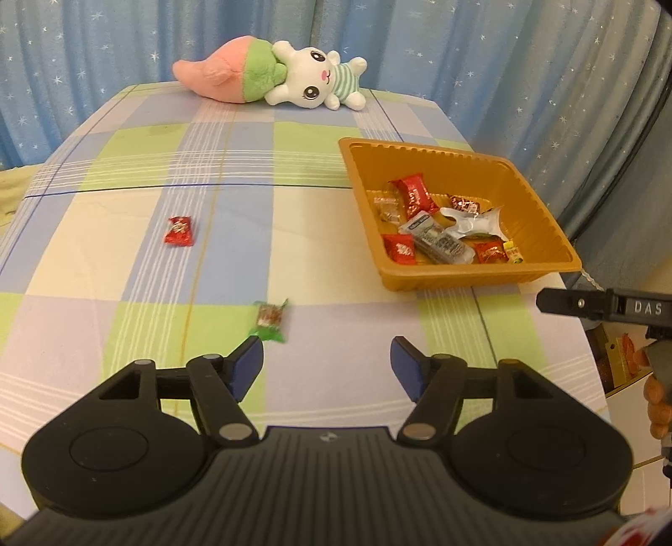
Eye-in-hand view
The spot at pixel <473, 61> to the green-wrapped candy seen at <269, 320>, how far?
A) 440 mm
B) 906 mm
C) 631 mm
B
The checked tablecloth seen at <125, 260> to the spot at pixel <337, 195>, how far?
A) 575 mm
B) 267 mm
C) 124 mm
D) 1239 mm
B
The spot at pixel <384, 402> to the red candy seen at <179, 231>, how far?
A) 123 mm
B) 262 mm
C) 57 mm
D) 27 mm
B
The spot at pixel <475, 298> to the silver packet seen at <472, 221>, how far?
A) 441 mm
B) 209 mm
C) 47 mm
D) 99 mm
D
